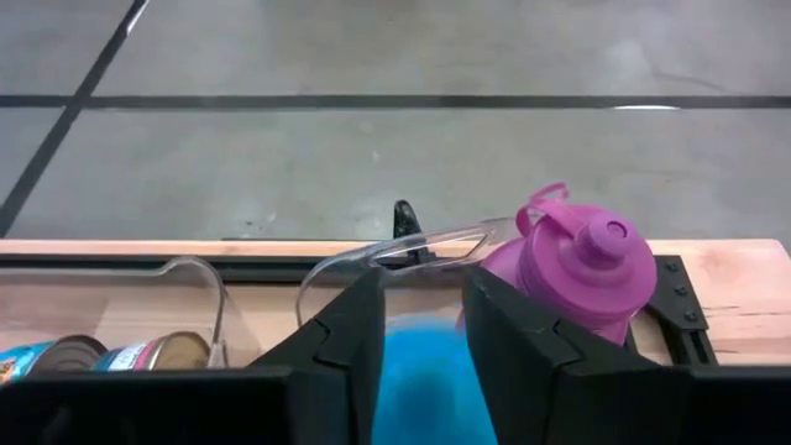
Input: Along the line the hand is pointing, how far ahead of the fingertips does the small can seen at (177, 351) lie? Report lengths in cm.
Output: Roughly 10.5 cm.
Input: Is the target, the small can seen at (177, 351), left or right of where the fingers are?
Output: For the small can seen at (177, 351), it's left.
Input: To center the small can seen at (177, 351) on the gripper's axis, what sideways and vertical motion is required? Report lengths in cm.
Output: It's 14.4 cm left and 10.7 cm down.
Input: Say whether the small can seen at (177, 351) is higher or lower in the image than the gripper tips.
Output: In the image, the small can seen at (177, 351) appears lower than the gripper tips.
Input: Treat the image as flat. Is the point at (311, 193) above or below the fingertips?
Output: In the image, the point at (311, 193) is above the fingertips.
